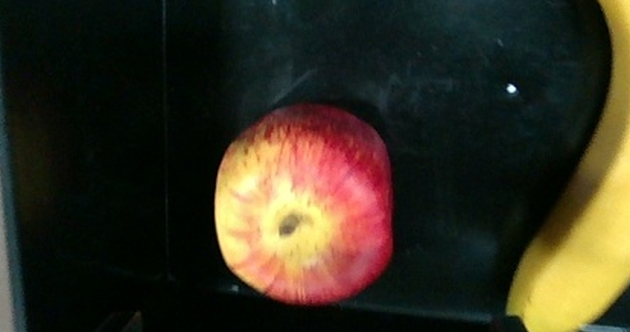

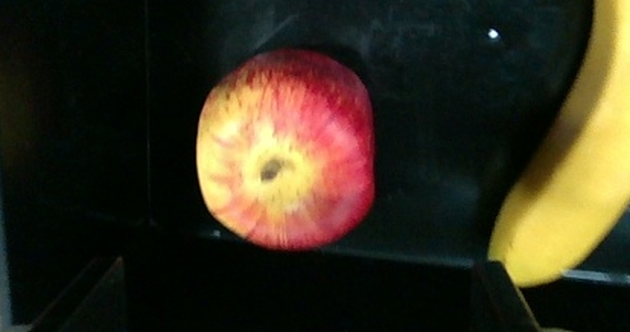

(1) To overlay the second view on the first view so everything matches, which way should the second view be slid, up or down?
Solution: down
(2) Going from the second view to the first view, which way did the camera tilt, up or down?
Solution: up
